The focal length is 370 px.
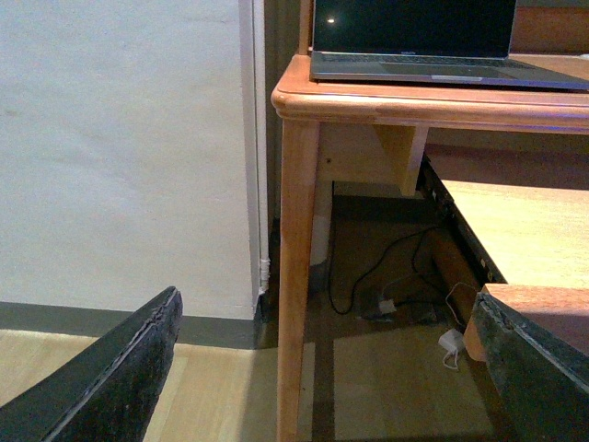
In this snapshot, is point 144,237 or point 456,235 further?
point 144,237

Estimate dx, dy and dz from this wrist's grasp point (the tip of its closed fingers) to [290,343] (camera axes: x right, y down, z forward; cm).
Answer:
(-1.4, 15.2, 44.0)

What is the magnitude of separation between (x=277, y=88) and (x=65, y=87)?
1.619 feet

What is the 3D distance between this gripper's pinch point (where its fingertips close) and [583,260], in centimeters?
25.8

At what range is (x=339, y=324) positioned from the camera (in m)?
1.079

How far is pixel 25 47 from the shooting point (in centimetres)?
61.0

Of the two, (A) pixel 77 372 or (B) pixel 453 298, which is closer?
(A) pixel 77 372

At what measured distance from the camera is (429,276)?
128.4cm

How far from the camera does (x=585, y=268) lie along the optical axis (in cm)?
25.4

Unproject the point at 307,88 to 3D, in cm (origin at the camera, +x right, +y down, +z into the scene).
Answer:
(1.3, -13.5, 36.1)

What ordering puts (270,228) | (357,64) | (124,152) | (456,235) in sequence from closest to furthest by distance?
(456,235)
(357,64)
(124,152)
(270,228)

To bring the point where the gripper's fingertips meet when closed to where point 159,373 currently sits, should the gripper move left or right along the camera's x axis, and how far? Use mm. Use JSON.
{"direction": "left", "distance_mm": 41}

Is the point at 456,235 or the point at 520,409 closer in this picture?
the point at 520,409

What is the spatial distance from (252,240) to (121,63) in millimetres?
422

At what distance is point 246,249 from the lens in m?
0.817

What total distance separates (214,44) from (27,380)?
0.888 meters

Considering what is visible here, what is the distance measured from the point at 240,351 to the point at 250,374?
0.256 feet

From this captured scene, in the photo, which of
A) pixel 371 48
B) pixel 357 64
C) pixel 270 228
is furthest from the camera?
pixel 270 228

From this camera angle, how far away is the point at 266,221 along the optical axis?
850 millimetres

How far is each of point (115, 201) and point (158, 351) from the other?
75.9cm

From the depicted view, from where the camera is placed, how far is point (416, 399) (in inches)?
34.76

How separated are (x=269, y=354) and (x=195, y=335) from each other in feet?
0.660

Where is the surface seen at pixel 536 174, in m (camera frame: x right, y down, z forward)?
(0.261, -0.056, 0.393)

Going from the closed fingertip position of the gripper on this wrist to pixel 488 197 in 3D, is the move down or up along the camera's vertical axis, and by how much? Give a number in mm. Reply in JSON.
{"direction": "up", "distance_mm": 48}

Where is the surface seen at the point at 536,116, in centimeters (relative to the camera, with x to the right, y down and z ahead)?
(22.1, -10.0, 33.2)

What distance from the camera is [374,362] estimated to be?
96.9cm

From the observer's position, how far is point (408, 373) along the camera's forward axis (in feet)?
3.092
